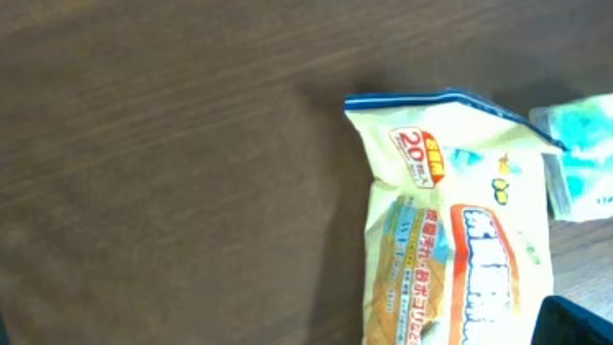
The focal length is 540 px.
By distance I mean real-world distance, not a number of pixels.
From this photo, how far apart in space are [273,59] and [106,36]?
111 mm

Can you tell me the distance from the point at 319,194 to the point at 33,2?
0.226 m

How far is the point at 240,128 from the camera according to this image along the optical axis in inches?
13.68

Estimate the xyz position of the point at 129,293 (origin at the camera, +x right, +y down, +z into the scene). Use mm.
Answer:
(-112, 76, 334)

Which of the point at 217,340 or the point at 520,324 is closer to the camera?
the point at 520,324

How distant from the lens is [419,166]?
1.076ft

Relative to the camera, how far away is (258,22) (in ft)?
1.154

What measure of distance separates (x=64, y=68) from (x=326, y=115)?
174 millimetres

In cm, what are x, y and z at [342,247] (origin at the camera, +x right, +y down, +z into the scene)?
(2.3, 4.8, 35.2)

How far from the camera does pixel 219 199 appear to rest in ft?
1.128

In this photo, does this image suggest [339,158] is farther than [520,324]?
Yes

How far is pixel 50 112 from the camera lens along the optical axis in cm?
33.2

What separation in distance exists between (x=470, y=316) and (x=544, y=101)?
0.165 meters

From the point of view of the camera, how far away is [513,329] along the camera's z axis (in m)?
0.306

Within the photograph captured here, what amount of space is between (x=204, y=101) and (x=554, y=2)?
255 mm

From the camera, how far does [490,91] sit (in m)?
0.370

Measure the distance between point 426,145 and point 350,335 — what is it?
0.131 metres

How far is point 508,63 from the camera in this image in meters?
0.373

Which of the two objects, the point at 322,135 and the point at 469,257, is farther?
the point at 322,135

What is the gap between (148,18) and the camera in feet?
1.124

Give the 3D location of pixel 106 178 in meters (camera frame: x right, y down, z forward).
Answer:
(-0.129, 0.004, 0.335)
